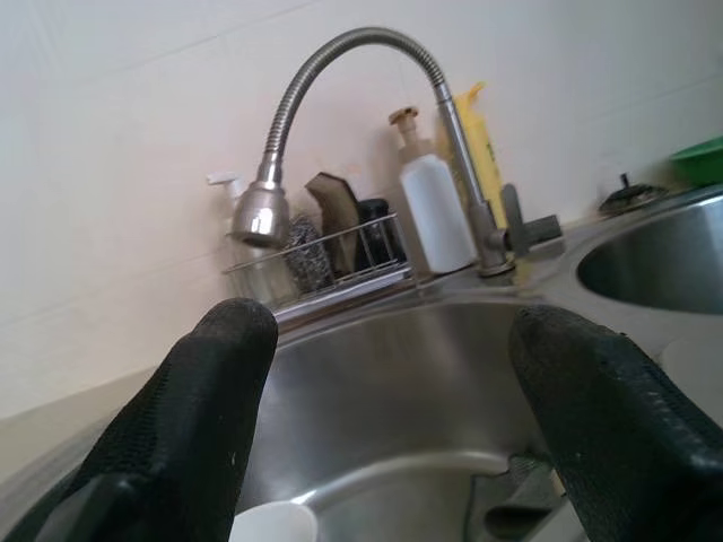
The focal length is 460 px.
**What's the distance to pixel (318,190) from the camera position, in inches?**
Roughly 19.8 in from the viewpoint.

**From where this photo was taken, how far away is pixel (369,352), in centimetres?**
About 47.5 cm from the camera.

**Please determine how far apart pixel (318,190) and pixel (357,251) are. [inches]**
3.1 in

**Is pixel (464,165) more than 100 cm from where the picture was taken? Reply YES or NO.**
NO

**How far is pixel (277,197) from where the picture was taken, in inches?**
Looks like 12.8 in.

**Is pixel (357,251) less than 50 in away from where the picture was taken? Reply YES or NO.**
YES

